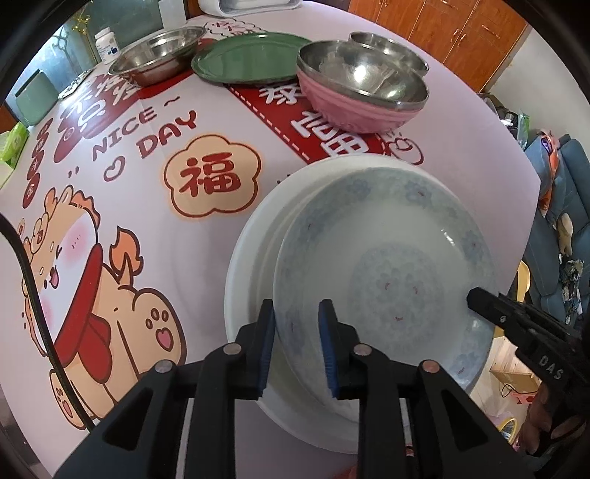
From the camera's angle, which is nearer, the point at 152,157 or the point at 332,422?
the point at 332,422

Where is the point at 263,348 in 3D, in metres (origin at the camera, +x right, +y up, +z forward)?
(-0.012, -0.039, 0.083)

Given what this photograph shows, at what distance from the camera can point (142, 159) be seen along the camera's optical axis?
0.558 ft

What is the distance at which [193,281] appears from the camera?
0.478ft

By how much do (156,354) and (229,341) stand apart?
6.5cm

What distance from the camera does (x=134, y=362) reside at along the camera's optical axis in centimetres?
12.3

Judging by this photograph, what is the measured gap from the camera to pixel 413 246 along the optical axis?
6.09 inches

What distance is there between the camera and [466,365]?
0.402 feet

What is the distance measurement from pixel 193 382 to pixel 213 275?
9.0 cm

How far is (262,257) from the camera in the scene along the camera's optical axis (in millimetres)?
136

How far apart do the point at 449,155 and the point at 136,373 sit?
0.376m

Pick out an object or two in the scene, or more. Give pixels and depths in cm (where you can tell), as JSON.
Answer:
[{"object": "smaller steel bowl", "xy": [387, 44]}, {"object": "wide white plate", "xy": [251, 258], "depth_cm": 13.5}, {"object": "wide steel bowl", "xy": [159, 55]}, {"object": "blue-patterned bowl", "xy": [387, 265], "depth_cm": 14.9}, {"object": "green plate", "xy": [247, 55]}]

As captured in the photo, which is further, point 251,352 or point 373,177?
point 373,177

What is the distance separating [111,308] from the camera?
5.18 inches

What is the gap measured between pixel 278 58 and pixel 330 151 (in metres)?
0.180

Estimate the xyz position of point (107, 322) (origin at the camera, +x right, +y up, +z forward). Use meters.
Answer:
(-0.148, -0.058, 0.128)

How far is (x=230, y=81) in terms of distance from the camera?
7.49 inches

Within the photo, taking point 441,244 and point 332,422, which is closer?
point 332,422
